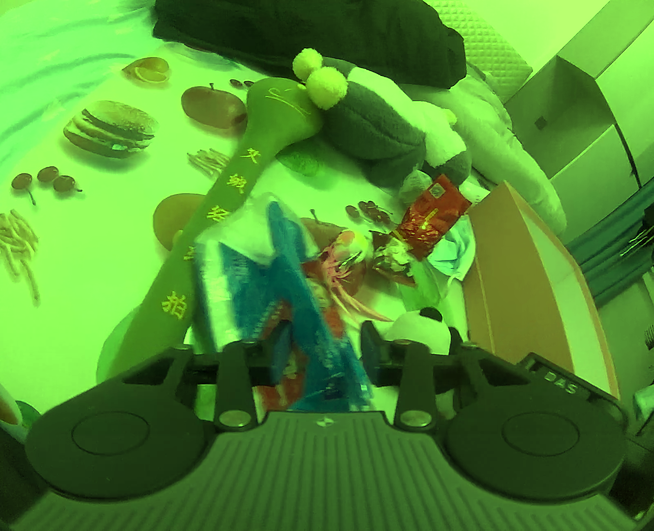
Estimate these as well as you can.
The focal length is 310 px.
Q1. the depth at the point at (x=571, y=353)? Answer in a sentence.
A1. I'd estimate 20.2 cm.

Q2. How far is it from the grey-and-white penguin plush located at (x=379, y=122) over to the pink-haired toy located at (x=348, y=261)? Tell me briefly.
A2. 17.1 cm

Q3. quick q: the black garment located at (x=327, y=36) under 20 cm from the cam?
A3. nope

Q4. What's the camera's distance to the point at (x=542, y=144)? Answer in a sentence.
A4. Its depth is about 167.8 cm.

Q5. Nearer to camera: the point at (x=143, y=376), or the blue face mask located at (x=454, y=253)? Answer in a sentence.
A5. It looks like the point at (x=143, y=376) is nearer.

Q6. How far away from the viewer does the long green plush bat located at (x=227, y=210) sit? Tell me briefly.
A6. Close to 21.0 cm.

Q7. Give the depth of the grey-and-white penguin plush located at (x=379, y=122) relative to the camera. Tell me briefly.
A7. Around 32.3 cm.

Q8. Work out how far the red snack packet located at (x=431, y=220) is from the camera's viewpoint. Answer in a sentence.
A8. It's roughly 35.9 cm from the lens.

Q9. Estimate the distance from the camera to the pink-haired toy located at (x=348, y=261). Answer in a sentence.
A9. That's 27.3 cm.

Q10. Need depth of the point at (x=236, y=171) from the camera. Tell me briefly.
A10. Roughly 23.1 cm from the viewpoint.

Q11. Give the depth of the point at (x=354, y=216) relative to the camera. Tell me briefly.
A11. Around 34.1 cm.

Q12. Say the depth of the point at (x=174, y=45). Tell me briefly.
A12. Depth: 34.4 cm.

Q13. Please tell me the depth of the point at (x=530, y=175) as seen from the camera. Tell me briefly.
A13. Roughly 71.9 cm.

